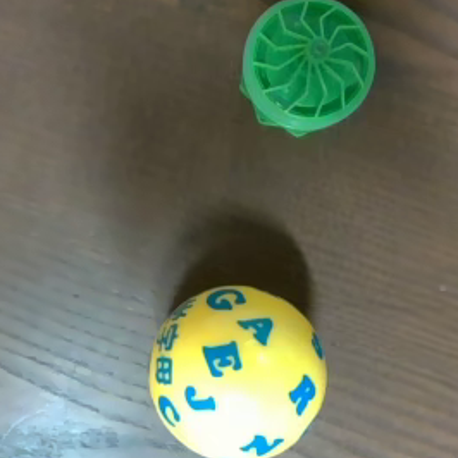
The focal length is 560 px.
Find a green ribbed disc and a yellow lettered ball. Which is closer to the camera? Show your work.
Green ribbed disc: pixel (307, 64), depth ≈ 21.7 cm
Yellow lettered ball: pixel (238, 374), depth ≈ 18.3 cm
Compare the depths: 18.3 < 21.7
Closer: yellow lettered ball
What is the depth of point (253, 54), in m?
0.216
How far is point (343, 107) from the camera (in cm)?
21.9
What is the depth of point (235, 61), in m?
0.241
